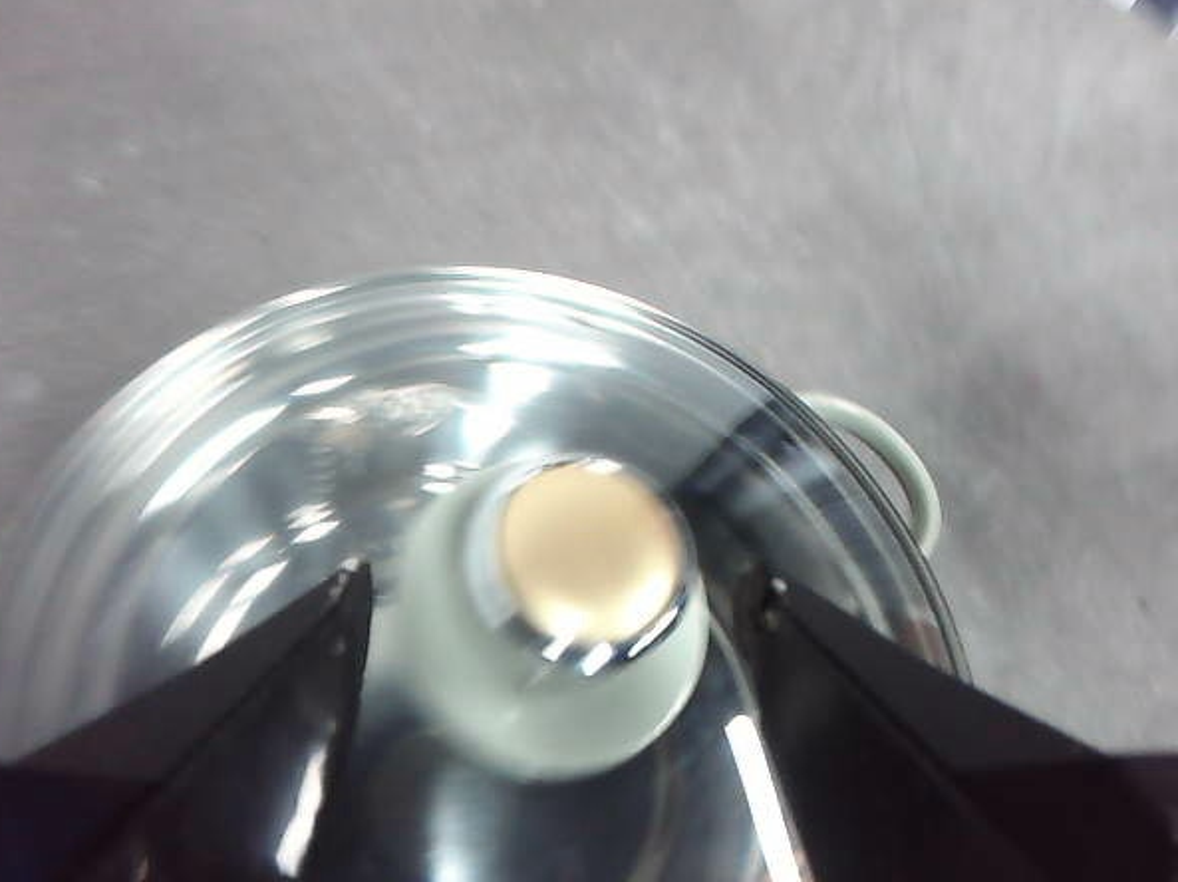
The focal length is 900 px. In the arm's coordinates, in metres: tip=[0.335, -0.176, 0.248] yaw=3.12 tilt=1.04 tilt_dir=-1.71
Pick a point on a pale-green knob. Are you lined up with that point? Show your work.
Pale-green knob: at (575, 614)
Going straight down, the gripper lands at: (497, 731)
Error right in the picture ≈ 0.011 m
Error up in the picture ≈ 0.014 m
Picture right, in the arm's axes = (cos(yaw), sin(yaw)) = (cos(3.12), sin(3.12)) = (-1.000, 0.022)
Picture up, in the arm's axes = (-sin(yaw), cos(yaw)) = (-0.022, -1.000)
Move = error right · picture right + error up · picture up = 0.011 · (-1.000, 0.022) + 0.014 · (-0.022, -1.000) = (-0.011, -0.014) m
Target = tip + move = (0.335, -0.176) + (-0.011, -0.014) = (0.324, -0.190) m
Distance to move = √((-0.011)² + (-0.014)²) = 0.018 m
Lined up (within 0.02 m)? 0.018 < 0.02, so yes
